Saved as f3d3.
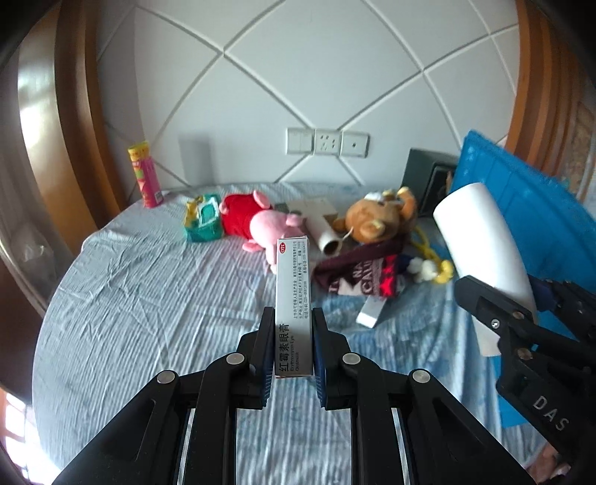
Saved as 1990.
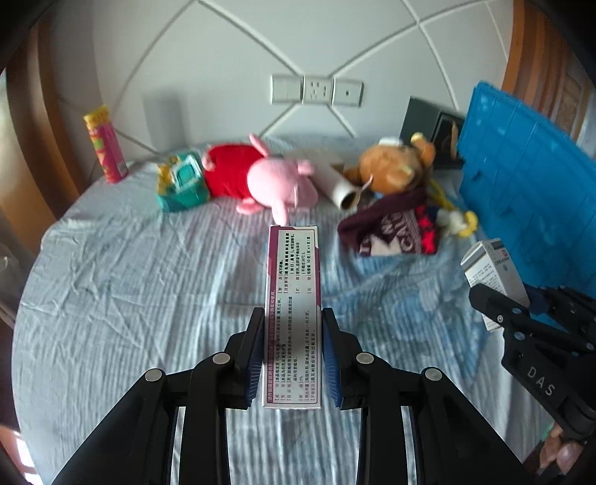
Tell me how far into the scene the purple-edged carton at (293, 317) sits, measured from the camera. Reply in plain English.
I'd estimate 10.8 cm.
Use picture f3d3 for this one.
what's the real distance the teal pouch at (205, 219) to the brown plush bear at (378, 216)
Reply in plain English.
About 39.0 cm.
